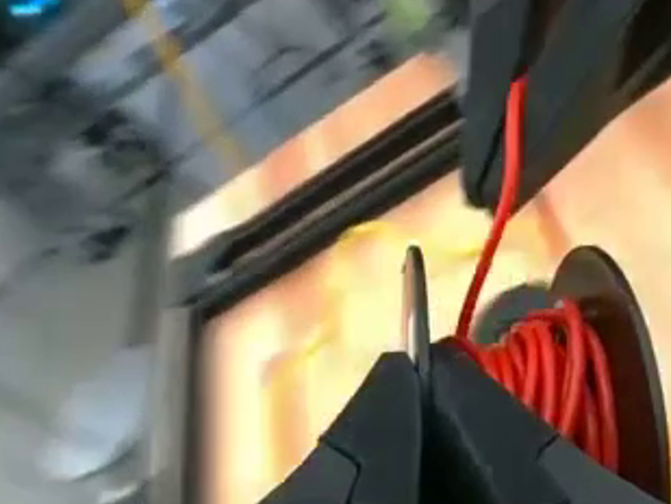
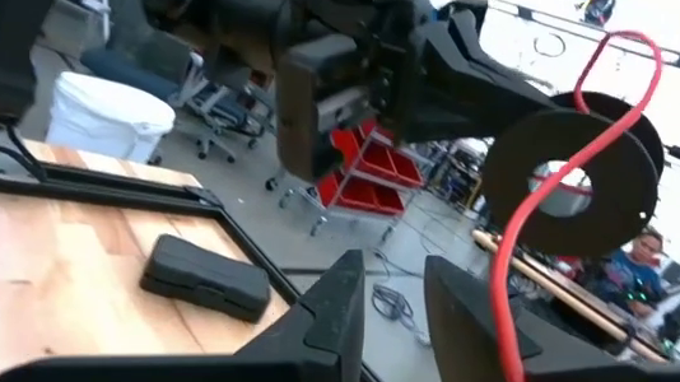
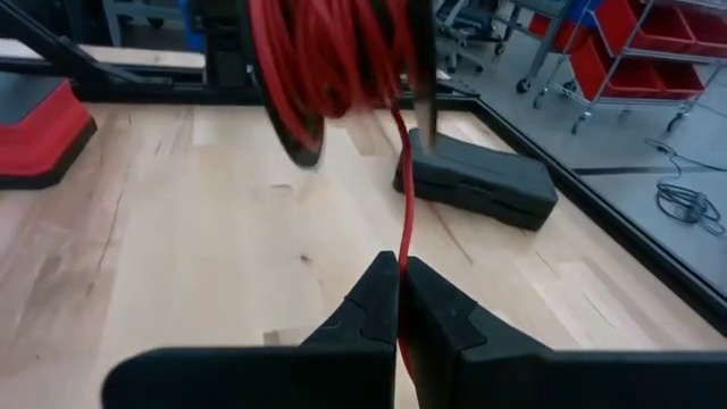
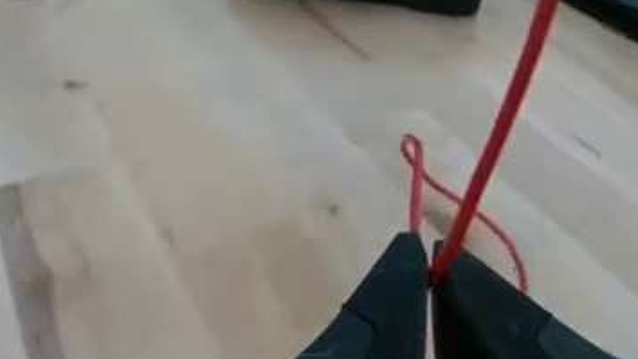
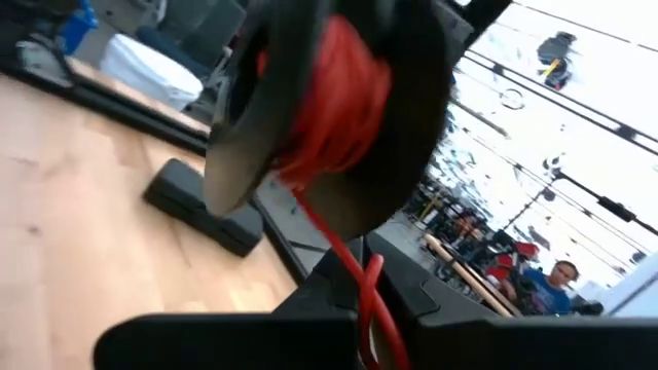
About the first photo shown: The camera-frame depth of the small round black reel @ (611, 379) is 0.1 meters.
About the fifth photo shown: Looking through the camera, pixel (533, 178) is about 3.3 meters away.
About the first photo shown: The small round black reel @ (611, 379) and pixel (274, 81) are 2.5 meters apart.
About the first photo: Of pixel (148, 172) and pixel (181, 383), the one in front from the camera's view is pixel (181, 383).
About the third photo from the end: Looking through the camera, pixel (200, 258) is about 0.3 meters away.
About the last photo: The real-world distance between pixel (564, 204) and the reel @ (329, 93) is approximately 3.5 meters.
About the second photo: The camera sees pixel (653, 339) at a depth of 2.0 meters.
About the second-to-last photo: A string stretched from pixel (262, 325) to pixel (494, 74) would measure 0.2 meters.
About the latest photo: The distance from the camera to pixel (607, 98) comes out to 3.0 meters.
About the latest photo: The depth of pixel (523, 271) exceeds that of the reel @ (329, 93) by 2.8 meters.
